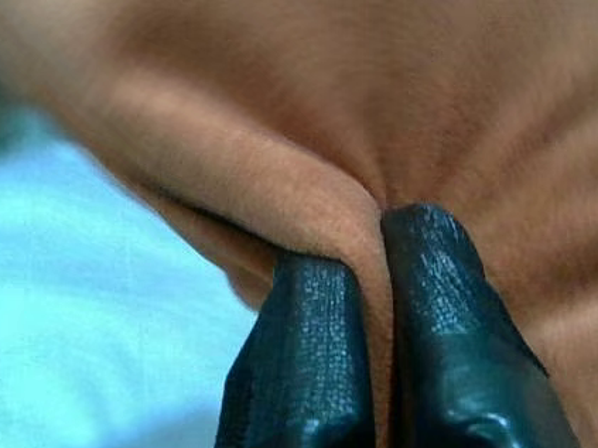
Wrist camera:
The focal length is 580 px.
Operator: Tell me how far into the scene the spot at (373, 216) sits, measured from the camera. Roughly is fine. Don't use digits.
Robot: Eighty-two millimetres
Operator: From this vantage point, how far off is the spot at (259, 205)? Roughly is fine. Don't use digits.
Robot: Eighty-three millimetres
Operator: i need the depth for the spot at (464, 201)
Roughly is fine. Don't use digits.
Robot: Ninety-six millimetres
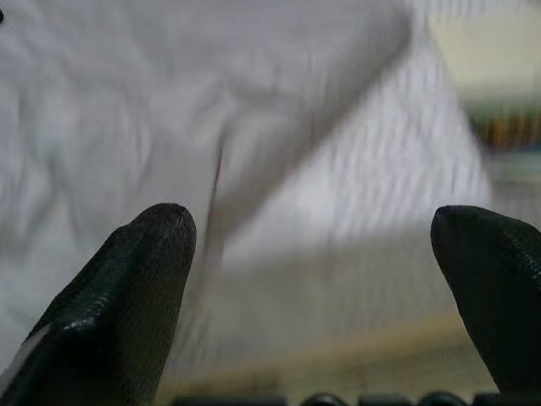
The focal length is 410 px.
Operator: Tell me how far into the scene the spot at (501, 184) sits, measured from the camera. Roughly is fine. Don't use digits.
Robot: Three hundred sixty-four millimetres
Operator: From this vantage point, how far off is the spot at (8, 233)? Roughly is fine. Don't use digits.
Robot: Three hundred forty-three millimetres
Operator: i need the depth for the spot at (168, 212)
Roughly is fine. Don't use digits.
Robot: Ninety-five millimetres
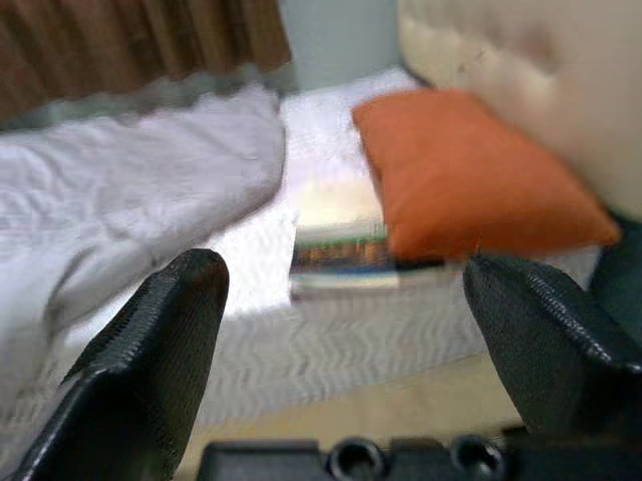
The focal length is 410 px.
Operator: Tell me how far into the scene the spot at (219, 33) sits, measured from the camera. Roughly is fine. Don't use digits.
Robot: One thousand ninety millimetres
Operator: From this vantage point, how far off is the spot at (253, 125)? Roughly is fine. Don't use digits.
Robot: Nine hundred eighty millimetres
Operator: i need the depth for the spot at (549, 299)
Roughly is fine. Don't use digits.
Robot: Seventy-one millimetres
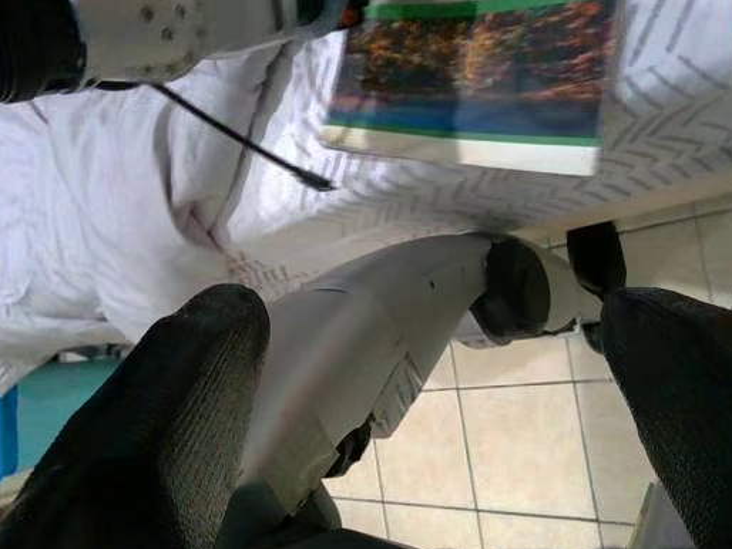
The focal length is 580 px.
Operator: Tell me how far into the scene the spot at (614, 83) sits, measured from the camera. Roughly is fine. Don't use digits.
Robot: Two hundred eighty-five millimetres
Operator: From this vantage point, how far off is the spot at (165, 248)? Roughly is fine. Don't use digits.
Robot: Five hundred five millimetres
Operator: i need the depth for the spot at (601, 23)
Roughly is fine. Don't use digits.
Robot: Two hundred eighty-four millimetres
